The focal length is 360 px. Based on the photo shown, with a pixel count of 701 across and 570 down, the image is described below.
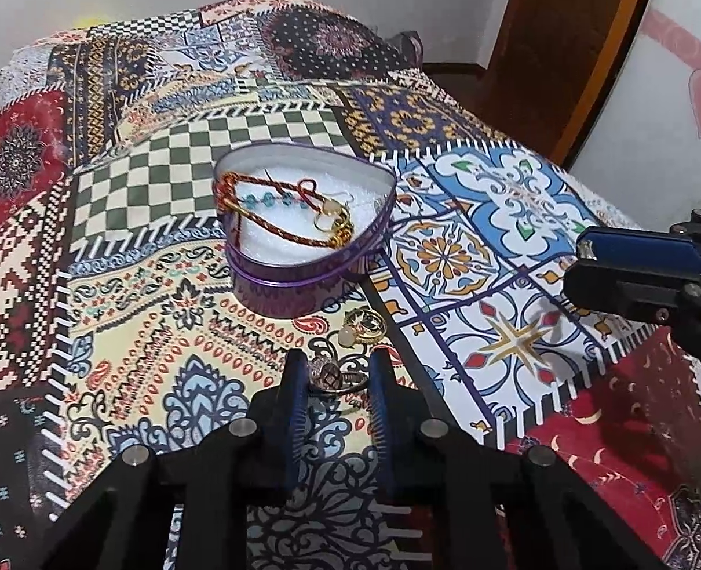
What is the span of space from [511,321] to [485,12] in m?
2.19

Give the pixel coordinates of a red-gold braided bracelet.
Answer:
(282, 234)

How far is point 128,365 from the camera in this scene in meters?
0.14

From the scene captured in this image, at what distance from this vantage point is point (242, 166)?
187 mm

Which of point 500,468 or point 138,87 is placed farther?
point 138,87

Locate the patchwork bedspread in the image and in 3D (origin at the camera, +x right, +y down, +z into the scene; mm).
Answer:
(514, 222), at (107, -40, 213)

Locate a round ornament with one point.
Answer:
[334,379]

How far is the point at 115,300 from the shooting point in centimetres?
16.1

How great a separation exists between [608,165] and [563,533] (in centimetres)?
126.5

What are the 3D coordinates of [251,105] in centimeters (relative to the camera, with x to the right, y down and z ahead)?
(-8.0, -14.5, 25.5)

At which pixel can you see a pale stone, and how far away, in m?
(363, 330), 0.163 m

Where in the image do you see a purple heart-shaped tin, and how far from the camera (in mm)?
(282,292), 149 mm

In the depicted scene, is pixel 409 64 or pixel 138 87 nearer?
pixel 138 87

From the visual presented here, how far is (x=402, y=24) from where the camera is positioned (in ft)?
4.63

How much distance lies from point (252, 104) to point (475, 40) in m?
2.10

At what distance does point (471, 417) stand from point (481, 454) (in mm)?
64

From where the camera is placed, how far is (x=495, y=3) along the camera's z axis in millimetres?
1443

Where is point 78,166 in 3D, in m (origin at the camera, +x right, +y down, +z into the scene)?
(-0.357, -0.152, 0.347)

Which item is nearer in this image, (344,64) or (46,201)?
(46,201)

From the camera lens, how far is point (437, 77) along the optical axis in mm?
1738

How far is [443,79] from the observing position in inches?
68.92

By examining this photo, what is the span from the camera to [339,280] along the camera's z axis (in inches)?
6.49
